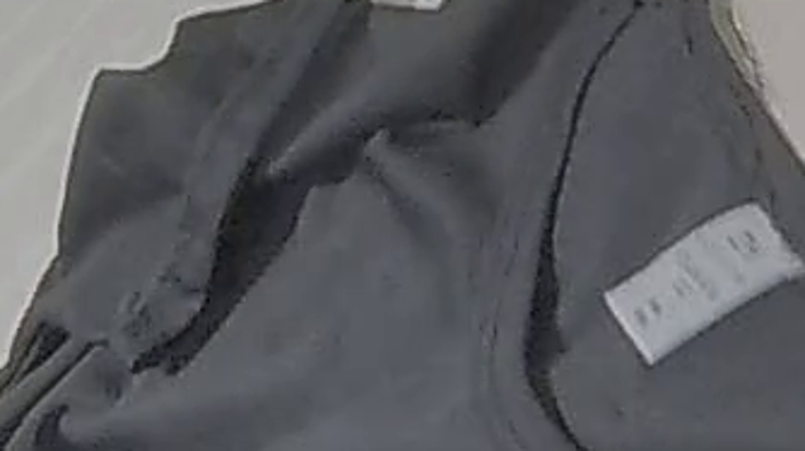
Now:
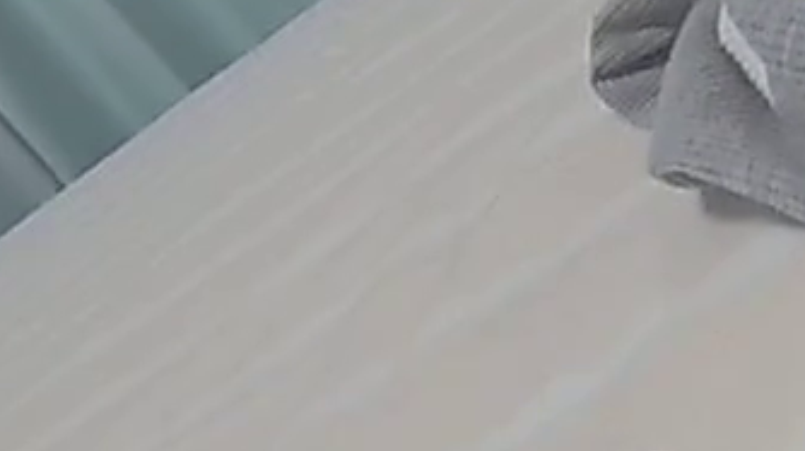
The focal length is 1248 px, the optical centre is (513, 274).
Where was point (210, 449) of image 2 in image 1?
[102, 38]
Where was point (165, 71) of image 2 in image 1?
out of view
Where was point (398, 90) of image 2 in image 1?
out of view
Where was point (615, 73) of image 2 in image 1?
out of view
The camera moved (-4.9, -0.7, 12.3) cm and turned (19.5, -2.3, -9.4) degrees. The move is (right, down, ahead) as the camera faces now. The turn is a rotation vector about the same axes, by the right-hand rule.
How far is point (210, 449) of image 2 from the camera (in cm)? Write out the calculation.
Same point in image 1: (102, 38)
Lens distortion: too large to triangulate
Depth by eye ~ 41.6 cm
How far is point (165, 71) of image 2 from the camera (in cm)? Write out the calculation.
Same point in image 1: out of view, so can't triangulate
Depth by eye ~ 155.6 cm
